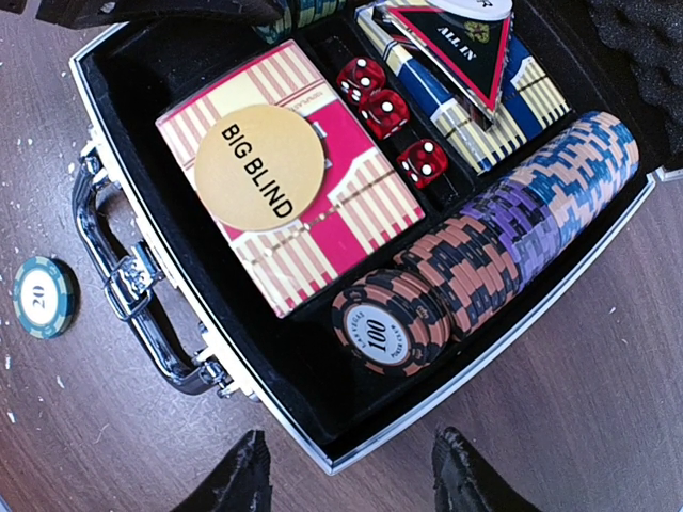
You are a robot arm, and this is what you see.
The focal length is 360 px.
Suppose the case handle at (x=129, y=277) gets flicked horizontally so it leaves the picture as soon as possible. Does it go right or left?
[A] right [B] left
B
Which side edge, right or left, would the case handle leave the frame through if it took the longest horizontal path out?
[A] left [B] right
B
